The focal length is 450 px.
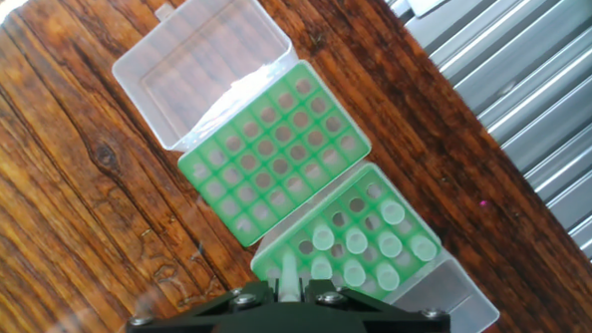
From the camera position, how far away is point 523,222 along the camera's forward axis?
1.552 feet

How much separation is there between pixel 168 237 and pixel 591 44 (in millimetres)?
478

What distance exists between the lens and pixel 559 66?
1.493ft

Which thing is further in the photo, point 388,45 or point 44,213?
point 44,213

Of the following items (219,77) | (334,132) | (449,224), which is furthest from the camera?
(449,224)

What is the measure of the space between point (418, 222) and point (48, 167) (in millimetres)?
385

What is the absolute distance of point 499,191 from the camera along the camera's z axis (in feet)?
1.54

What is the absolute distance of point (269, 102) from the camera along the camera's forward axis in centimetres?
33.0

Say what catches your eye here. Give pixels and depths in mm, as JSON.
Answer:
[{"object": "hinged lid", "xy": [199, 68], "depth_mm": 435}]

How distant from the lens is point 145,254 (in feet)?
1.61

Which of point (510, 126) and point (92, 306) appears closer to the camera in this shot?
point (510, 126)

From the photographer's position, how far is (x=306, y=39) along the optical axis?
0.46 metres

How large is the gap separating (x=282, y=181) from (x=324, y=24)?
197 millimetres

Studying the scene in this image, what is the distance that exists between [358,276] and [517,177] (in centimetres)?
23.7

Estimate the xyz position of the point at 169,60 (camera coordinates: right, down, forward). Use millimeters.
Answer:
(-111, -94, 398)

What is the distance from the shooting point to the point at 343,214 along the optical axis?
1.111ft

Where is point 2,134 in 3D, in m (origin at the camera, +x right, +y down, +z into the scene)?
(-0.310, -0.034, 0.477)

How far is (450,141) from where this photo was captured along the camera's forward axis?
1.523ft
